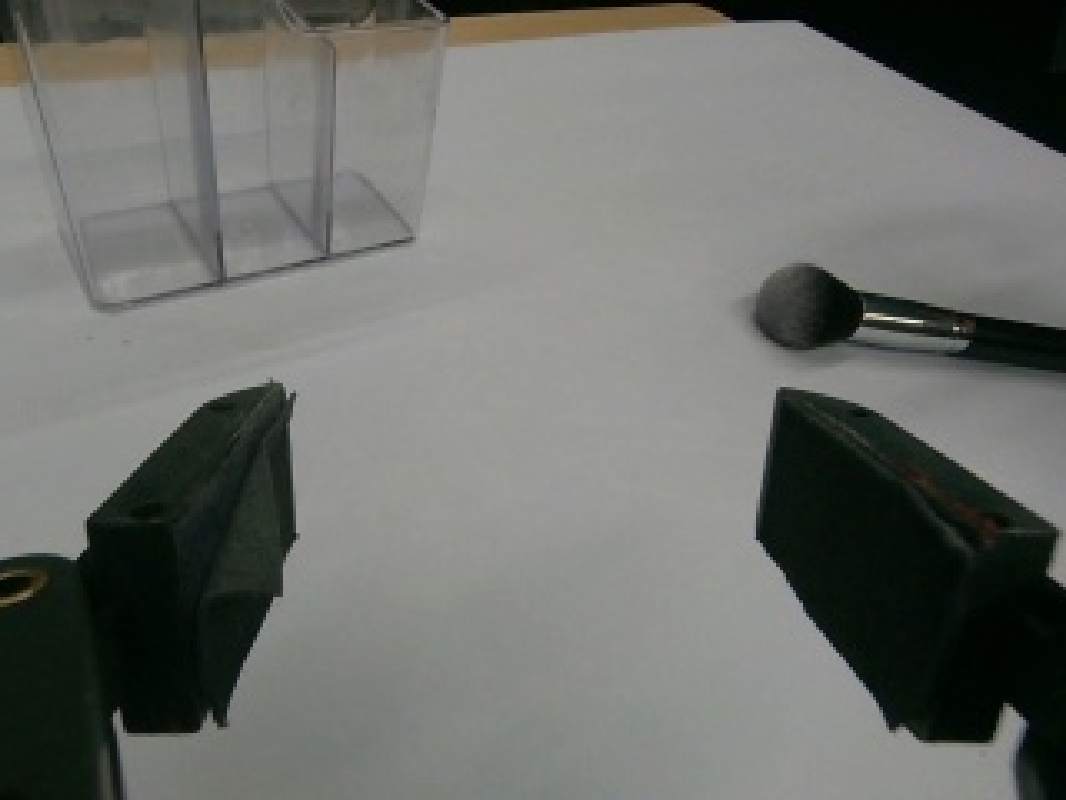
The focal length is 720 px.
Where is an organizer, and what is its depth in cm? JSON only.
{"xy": [231, 151], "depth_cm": 22.6}
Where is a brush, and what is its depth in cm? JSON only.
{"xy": [914, 328], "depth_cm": 28.5}
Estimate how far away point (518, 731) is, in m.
0.163
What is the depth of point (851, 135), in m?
0.456
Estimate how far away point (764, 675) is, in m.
0.183
